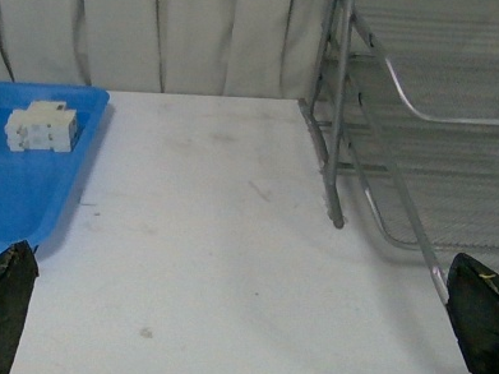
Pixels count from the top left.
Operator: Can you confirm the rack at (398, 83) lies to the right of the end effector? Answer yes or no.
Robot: Yes.
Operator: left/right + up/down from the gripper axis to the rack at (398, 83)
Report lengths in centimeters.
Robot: right 14.9; down 8.2
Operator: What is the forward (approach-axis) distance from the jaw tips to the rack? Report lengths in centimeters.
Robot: 27.0
